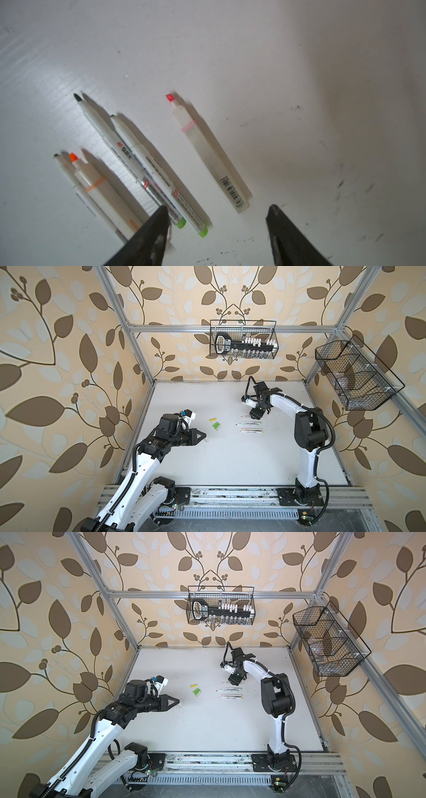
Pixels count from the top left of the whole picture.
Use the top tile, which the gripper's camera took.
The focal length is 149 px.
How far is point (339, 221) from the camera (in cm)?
17.1
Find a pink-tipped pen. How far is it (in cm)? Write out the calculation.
Position in the image: (207, 156)
Opposite edges: (167, 94), (245, 208)
Span in pixels = √((245 - 167)² + (208 - 94)²) = 138 px
Real span ≈ 12.1 cm
Distance = focal length × real span / span in pixels = 149 × 12.1 / 138 = 13.1 cm
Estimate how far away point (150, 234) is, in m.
0.069
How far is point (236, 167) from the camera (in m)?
0.143
